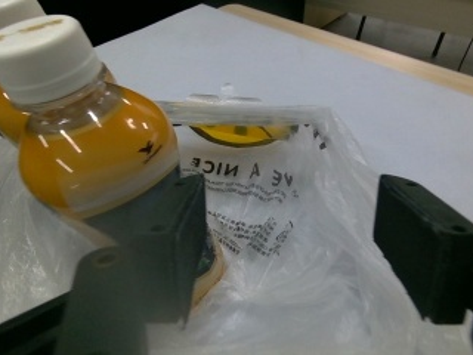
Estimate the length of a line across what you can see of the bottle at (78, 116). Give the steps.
True span ~ 4.6 cm
Endpoints: (21, 171), (112, 85)
Span in pixels = sqrt((112 - 21)**2 + (171 - 85)**2) = 125 px
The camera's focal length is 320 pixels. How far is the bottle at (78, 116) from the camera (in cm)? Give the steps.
Distance from the camera = focal length * true span / span in pixels = 320 * 4.6 / 125 = 11.8 cm
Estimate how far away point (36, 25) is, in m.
0.10
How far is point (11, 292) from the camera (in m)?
0.22
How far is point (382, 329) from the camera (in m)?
0.19
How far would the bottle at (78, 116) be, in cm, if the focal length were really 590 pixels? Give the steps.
Distance from the camera = focal length * true span / span in pixels = 590 * 4.6 / 125 = 21.7 cm
